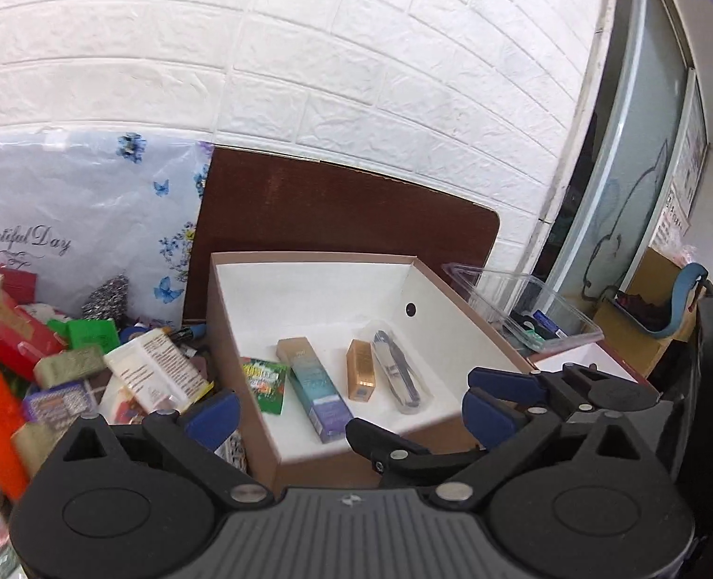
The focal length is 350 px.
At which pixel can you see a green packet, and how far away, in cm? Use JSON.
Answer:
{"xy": [264, 384], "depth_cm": 35.1}

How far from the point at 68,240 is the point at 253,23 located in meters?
0.316

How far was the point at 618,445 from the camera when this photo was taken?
68 mm

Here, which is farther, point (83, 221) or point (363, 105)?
point (363, 105)

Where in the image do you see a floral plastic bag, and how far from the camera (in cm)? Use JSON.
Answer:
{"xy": [88, 224], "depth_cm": 29.3}

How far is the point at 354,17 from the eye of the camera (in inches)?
13.18

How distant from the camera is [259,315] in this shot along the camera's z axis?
0.439 metres

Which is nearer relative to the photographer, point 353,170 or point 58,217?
point 58,217

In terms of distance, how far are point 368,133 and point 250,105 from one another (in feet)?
0.534

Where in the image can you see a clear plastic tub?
(520, 308)

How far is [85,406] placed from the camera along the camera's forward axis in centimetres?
19.0

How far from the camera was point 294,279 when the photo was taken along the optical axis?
0.435 meters

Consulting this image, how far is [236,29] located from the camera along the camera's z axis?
0.288m

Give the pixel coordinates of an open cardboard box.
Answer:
(243, 346)

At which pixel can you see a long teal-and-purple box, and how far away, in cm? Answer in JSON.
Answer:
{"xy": [314, 388], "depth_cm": 36.7}

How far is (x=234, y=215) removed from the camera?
1.233 ft

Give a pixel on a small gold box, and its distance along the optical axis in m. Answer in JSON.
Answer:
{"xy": [361, 376], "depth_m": 0.395}

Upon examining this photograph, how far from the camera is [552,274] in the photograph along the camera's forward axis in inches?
32.83

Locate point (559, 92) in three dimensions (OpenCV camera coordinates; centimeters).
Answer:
(41.7, -41.1, 54.3)

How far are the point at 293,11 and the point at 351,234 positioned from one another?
0.301 m

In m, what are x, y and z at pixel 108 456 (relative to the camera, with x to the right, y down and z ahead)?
(-0.060, 0.040, 0.061)

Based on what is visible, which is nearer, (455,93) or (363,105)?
(363,105)

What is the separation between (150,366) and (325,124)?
1.113ft
